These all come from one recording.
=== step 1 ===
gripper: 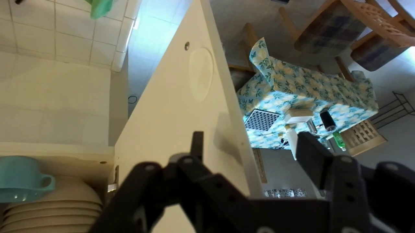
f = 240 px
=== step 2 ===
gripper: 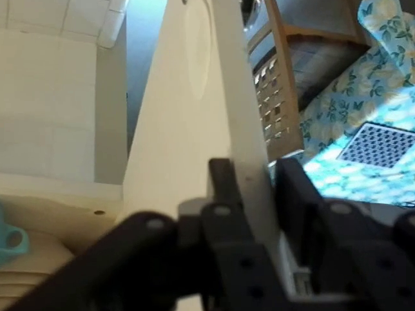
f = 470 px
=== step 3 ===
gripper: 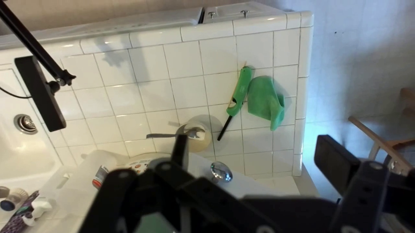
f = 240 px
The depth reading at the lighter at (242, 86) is 77.4 centimetres.
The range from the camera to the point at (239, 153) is 93.8 centimetres.
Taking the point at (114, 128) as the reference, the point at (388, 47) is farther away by 79.3 centimetres.
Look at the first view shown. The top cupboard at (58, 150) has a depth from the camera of 45.6 centimetres.
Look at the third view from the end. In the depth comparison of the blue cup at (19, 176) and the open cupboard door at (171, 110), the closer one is the open cupboard door.
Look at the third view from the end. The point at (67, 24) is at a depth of 78.0 centimetres.
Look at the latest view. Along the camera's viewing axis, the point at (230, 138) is 90.4 centimetres out.
